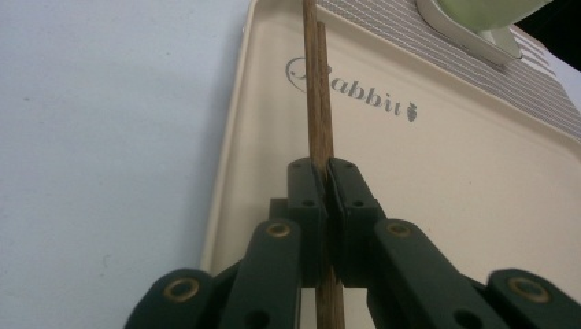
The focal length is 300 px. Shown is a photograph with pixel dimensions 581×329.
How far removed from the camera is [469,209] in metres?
0.188

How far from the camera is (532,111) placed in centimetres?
32.6

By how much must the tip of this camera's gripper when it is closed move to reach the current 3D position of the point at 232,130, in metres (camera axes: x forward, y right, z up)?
(0.019, -0.036, 0.021)

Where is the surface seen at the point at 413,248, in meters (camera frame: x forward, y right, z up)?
(0.062, 0.026, -0.018)

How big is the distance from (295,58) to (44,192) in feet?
0.447

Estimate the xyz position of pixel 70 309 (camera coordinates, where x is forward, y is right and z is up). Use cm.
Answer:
(8.4, -6.3, -4.2)

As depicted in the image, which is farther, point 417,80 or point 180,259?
point 417,80

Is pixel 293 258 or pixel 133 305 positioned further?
pixel 133 305

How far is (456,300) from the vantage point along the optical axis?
0.159 feet

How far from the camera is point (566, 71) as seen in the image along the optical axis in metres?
0.475

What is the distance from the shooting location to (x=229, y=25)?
0.167m

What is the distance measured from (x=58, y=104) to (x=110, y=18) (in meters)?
0.053

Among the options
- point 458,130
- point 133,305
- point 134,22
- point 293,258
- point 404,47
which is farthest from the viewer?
point 404,47

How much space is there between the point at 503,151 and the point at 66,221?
29.3cm

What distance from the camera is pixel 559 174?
0.909 feet

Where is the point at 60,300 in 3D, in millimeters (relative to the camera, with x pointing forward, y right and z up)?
(84, -65, -39)

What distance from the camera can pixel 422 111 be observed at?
0.705 feet

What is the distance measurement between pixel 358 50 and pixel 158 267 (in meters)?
0.187

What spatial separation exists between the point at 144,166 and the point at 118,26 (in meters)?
0.072

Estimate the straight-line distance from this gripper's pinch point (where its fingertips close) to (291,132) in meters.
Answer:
0.043

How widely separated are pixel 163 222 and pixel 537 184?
0.956ft

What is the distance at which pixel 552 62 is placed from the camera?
0.462 metres

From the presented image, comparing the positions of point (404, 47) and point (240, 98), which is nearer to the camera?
point (240, 98)

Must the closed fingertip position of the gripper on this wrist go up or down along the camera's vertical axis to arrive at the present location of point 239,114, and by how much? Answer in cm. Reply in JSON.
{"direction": "up", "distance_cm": 3.0}

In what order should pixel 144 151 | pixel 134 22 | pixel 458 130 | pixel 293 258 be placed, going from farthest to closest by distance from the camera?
1. pixel 458 130
2. pixel 134 22
3. pixel 144 151
4. pixel 293 258

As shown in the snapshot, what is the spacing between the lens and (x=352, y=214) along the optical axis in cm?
7.4

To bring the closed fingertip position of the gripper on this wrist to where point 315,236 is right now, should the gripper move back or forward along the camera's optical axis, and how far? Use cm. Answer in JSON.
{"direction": "back", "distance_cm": 3.7}
